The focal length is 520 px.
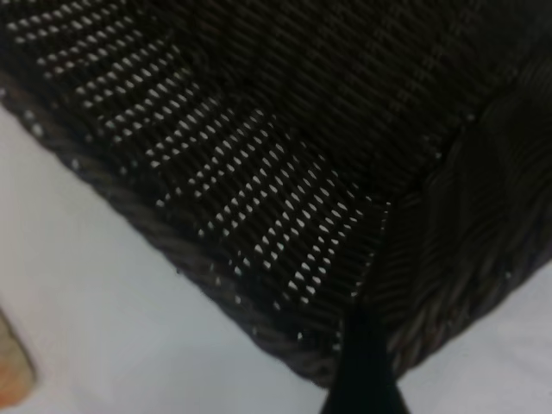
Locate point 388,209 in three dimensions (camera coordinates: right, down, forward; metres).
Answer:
(0.058, -0.001, 0.262)

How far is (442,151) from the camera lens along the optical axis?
0.798ft

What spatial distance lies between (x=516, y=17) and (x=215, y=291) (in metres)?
0.16

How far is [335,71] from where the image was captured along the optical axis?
254mm

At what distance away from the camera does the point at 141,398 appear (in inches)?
15.84

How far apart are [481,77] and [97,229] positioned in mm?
269

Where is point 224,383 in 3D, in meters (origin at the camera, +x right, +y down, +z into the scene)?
(-0.032, 0.118, 0.363)

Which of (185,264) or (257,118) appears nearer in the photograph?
(185,264)

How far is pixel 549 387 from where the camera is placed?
253mm

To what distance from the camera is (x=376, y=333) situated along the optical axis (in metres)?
0.11

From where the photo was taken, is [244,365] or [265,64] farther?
[244,365]

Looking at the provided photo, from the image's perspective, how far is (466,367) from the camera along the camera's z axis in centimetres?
27.2

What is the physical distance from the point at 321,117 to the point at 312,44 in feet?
0.12

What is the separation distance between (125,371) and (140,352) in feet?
0.08

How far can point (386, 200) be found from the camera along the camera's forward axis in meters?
0.26

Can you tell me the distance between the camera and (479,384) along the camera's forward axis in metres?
0.27

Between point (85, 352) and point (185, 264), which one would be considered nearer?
point (185, 264)
